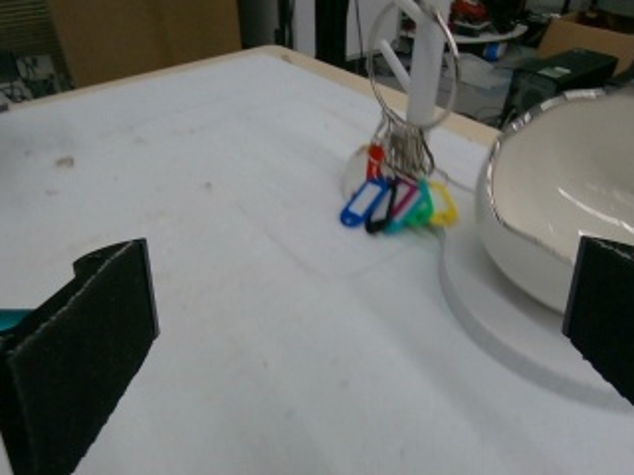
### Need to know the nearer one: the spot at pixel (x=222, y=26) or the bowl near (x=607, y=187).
bowl near (x=607, y=187)

